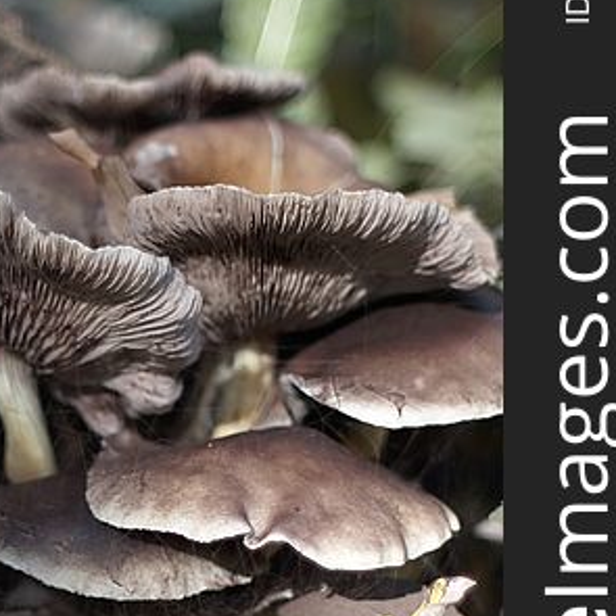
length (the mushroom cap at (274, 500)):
6 centimeters
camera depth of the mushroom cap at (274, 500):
35 centimeters
